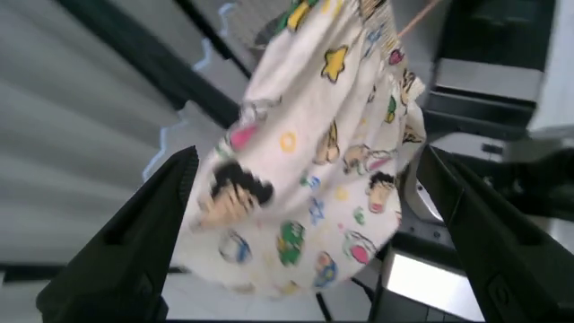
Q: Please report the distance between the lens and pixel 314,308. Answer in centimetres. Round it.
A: 103 centimeters
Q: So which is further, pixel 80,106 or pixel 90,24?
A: pixel 80,106
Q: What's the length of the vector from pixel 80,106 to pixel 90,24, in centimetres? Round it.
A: 73 centimeters
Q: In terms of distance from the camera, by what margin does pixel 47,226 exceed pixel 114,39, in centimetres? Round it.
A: 55 centimeters
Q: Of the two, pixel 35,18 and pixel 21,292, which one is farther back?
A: pixel 21,292
